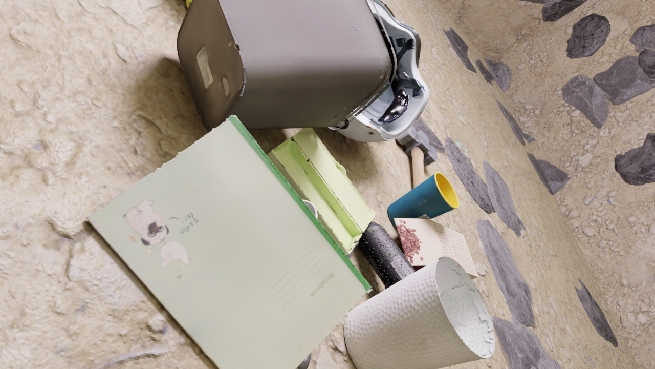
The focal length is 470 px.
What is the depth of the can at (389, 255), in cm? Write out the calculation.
Edge pixels: (369, 223), (404, 277)
Physical span ≈ 10.1 cm
Span in pixels = sqrt((404 - 369)^2 + (277 - 223)^2) = 64 px
Distance = focal length * physical span / span in pixels = 470 * 10.1 / 64 = 74.2 cm
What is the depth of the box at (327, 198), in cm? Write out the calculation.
Edge pixels: (279, 144), (358, 243)
Physical span ≈ 19.3 cm
Span in pixels = sqrt((358 - 279)^2 + (243 - 144)^2) = 127 px
Distance = focal length * physical span / span in pixels = 470 * 19.3 / 127 = 71.4 cm
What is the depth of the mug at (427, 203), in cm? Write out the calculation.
Edge pixels: (389, 219), (453, 187)
Physical span ≈ 13.8 cm
Span in pixels = sqrt((453 - 389)^2 + (219 - 187)^2) = 72 px
Distance = focal length * physical span / span in pixels = 470 * 13.8 / 72 = 90.1 cm
